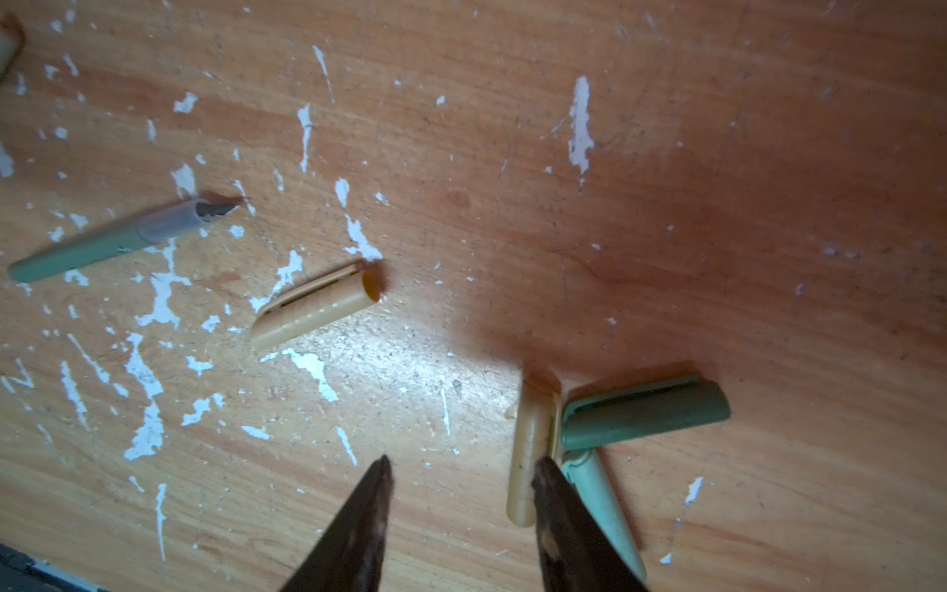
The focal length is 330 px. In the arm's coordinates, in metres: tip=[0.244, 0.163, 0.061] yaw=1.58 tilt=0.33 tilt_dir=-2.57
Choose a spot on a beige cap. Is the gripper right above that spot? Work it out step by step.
Beige cap: pixel (528, 450)
Going straight down, the gripper lands at: (479, 392)
Error right in the picture ≈ 0.021 m
Error up in the picture ≈ -0.017 m
Picture right, in the arm's axes = (cos(yaw), sin(yaw)) = (cos(1.58), sin(1.58)) = (-0.009, 1.000)
Picture up, in the arm's axes = (-sin(yaw), cos(yaw)) = (-1.000, -0.009)
Move = error right × picture right + error up × picture up = 0.021 × (-0.009, 1.000) + (-0.017) × (-1.000, -0.009) = (0.017, 0.021) m
Goal = tip + move = (0.244, 0.163) + (0.017, 0.021) = (0.261, 0.184) m
Length of the move = √(0.017² + 0.021²) = 0.027 m
Lined up (within 0.02 m)? 0.027 ≥ 0.02, so no
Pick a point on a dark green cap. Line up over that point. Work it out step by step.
Dark green cap: pixel (645, 412)
Going straight down, the gripper lands at: (479, 392)
Error right in the picture ≈ 0.062 m
Error up in the picture ≈ 0.002 m
Picture right, in the arm's axes = (cos(yaw), sin(yaw)) = (cos(1.58), sin(1.58)) = (-0.009, 1.000)
Picture up, in the arm's axes = (-sin(yaw), cos(yaw)) = (-1.000, -0.009)
Move = error right × picture right + error up × picture up = 0.062 × (-0.009, 1.000) + 0.002 × (-1.000, -0.009) = (-0.003, 0.062) m
Goal = tip + move = (0.244, 0.163) + (-0.003, 0.062) = (0.241, 0.225) m
Length of the move = √((-0.003)² + 0.062²) = 0.062 m
Already lined up (within 0.02 m)? 0.062 ≥ 0.02, so no
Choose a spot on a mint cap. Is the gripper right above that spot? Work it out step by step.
Mint cap: pixel (600, 502)
Going straight down, the gripper lands at: (479, 392)
Error right in the picture ≈ 0.050 m
Error up in the picture ≈ -0.035 m
Picture right, in the arm's axes = (cos(yaw), sin(yaw)) = (cos(1.58), sin(1.58)) = (-0.009, 1.000)
Picture up, in the arm's axes = (-sin(yaw), cos(yaw)) = (-1.000, -0.009)
Move = error right × picture right + error up × picture up = 0.050 × (-0.009, 1.000) + (-0.035) × (-1.000, -0.009) = (0.035, 0.050) m
Goal = tip + move = (0.244, 0.163) + (0.035, 0.050) = (0.279, 0.213) m
Length of the move = √(0.035² + 0.050²) = 0.061 m
Lined up (within 0.02 m)? 0.061 ≥ 0.02, so no
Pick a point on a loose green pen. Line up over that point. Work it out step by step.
Loose green pen: pixel (117, 240)
Going straight down, the gripper lands at: (479, 392)
Error right in the picture ≈ -0.152 m
Error up in the picture ≈ 0.059 m
Picture right, in the arm's axes = (cos(yaw), sin(yaw)) = (cos(1.58), sin(1.58)) = (-0.009, 1.000)
Picture up, in the arm's axes = (-sin(yaw), cos(yaw)) = (-1.000, -0.009)
Move = error right × picture right + error up × picture up = -0.152 × (-0.009, 1.000) + 0.059 × (-1.000, -0.009) = (-0.058, -0.153) m
Goal = tip + move = (0.244, 0.163) + (-0.058, -0.153) = (0.186, 0.010) m
Length of the move = √((-0.058)² + (-0.153)²) = 0.164 m
Already lined up (within 0.02 m)? 0.164 ≥ 0.02, so no
